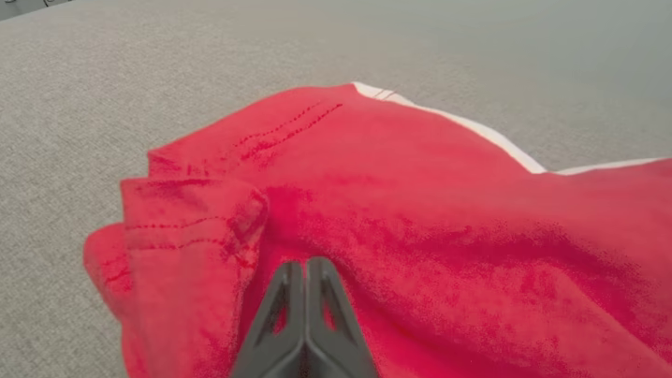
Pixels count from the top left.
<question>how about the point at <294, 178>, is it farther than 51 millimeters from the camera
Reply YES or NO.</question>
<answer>YES</answer>
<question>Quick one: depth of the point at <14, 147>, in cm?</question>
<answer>23 centimeters</answer>
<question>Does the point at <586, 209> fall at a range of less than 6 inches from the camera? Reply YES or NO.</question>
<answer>YES</answer>
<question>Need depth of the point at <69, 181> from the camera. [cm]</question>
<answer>21 centimeters</answer>
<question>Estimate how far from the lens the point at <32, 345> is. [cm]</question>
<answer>14 centimeters</answer>
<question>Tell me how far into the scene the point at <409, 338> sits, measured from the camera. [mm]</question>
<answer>95 millimeters</answer>
